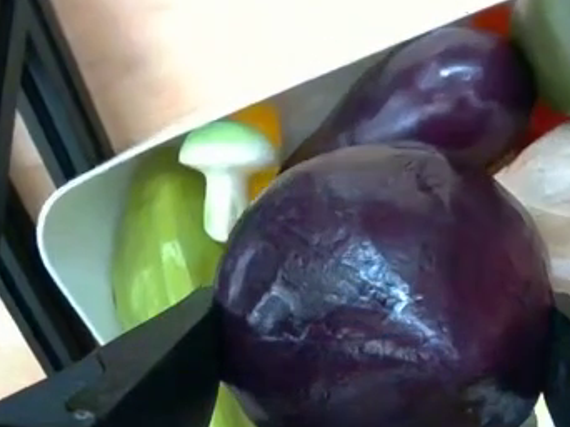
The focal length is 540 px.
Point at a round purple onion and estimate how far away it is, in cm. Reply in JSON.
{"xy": [384, 307], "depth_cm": 8.4}
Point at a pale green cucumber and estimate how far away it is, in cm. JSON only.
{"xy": [159, 241], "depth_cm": 16.8}
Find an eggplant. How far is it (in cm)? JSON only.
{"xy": [444, 82], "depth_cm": 13.8}
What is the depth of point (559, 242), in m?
0.12
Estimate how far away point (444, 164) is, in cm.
9.5
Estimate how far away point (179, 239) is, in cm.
16.7
